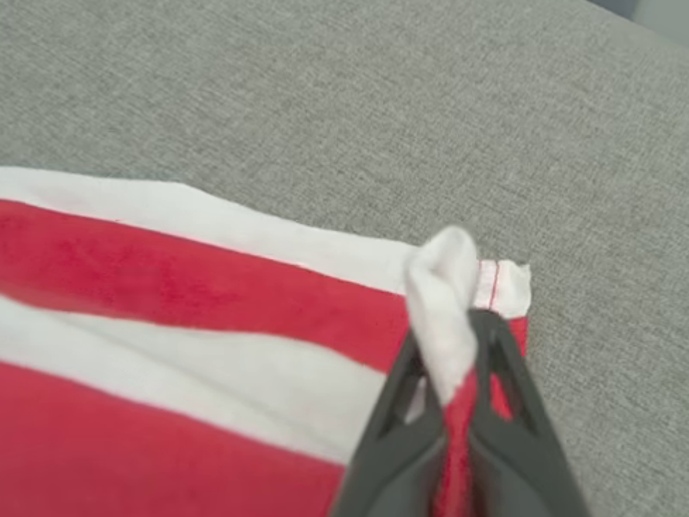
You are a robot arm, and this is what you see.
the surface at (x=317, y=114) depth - 9in
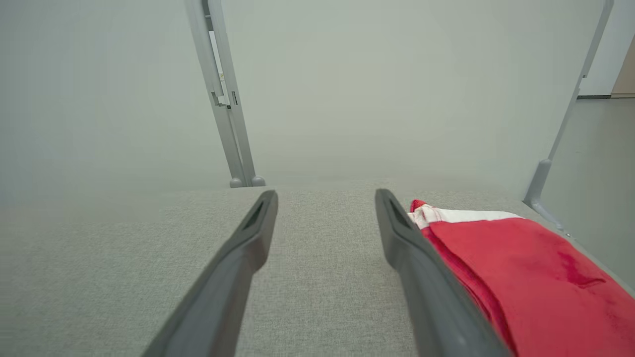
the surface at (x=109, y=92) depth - 26in
